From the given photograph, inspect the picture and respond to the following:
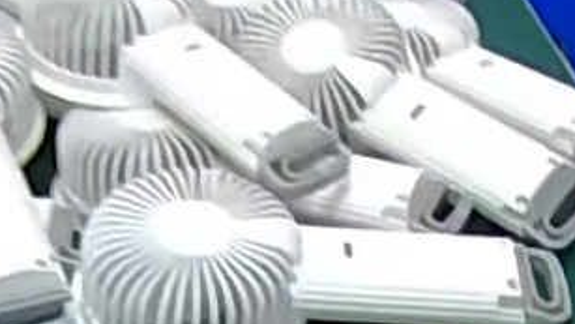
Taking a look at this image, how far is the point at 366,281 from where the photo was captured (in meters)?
0.436

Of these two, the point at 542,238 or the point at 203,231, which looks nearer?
the point at 203,231

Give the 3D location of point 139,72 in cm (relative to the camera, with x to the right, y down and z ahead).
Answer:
(-6.2, -3.8, 51.1)

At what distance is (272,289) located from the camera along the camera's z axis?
430mm

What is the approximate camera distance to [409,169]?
1.655ft

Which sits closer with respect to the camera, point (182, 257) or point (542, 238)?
point (182, 257)

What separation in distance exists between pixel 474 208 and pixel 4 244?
0.632 ft

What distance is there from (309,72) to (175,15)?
0.063m

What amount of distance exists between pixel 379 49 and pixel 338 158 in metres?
0.086

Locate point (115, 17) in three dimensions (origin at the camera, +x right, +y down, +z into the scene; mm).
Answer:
(-72, -60, 508)

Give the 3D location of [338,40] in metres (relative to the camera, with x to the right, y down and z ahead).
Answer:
(0.023, -0.055, 0.541)

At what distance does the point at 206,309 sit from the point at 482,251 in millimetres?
108

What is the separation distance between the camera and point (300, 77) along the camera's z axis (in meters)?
0.527

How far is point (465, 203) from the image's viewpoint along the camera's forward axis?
1.628 feet

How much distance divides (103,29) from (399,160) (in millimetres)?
136

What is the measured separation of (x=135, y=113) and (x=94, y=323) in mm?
117

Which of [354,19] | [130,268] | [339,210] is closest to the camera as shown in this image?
[130,268]

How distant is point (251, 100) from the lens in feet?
1.652

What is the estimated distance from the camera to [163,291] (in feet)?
1.393

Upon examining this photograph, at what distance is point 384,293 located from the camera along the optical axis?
436mm

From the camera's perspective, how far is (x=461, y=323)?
44.6cm

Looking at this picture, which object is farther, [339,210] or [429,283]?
[339,210]

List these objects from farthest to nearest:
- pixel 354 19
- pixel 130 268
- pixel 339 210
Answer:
pixel 354 19
pixel 339 210
pixel 130 268
